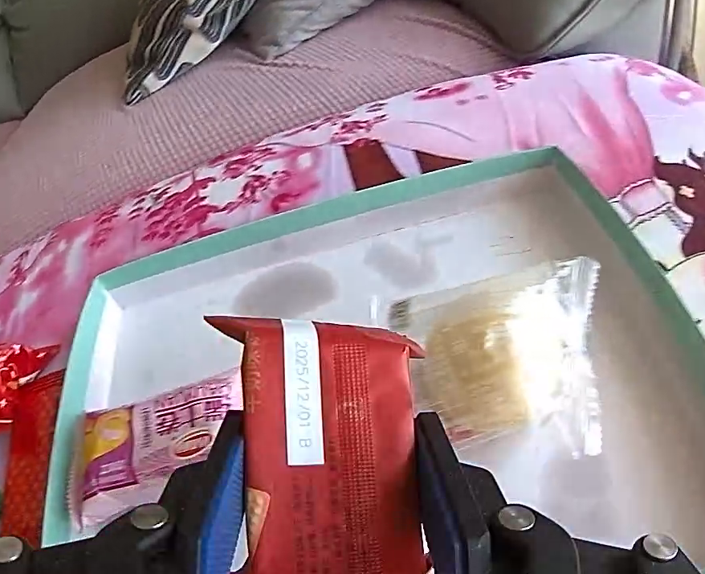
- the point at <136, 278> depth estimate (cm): 28.3
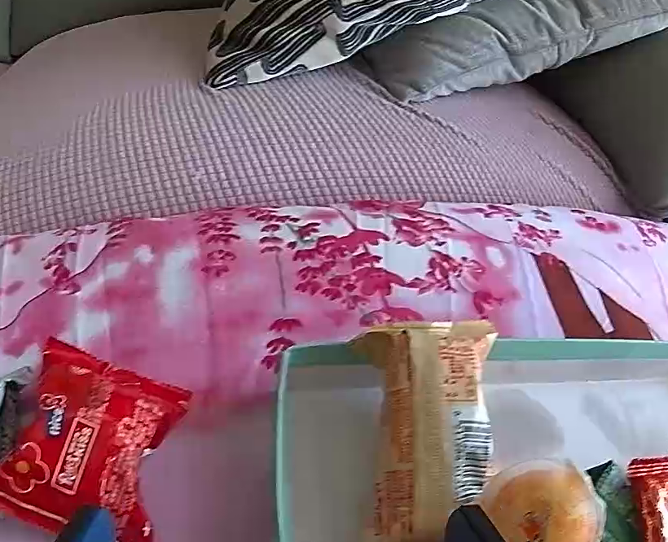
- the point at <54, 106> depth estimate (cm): 42.1
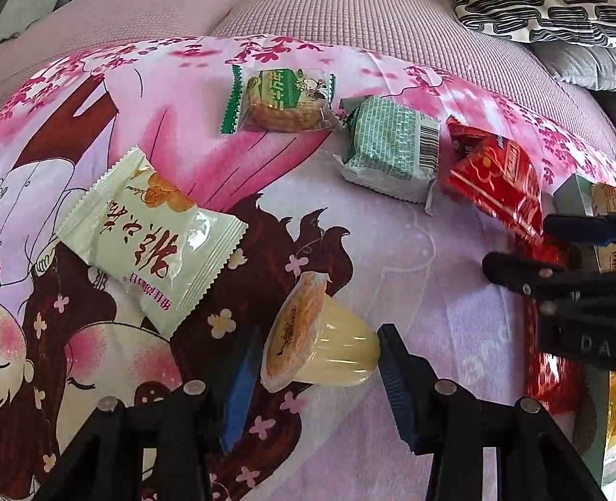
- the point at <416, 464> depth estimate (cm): 10.3
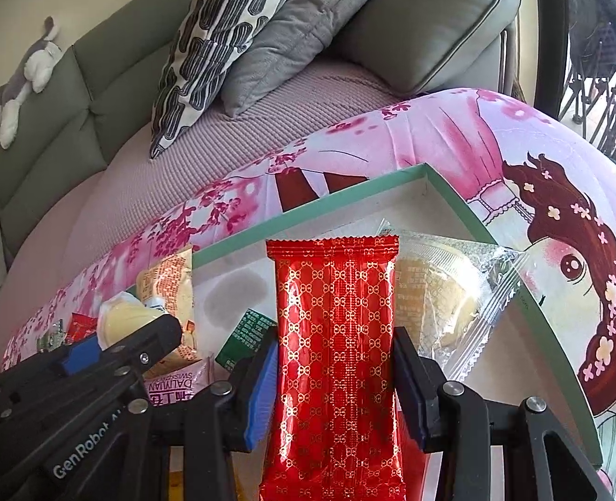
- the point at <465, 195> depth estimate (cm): 20.1
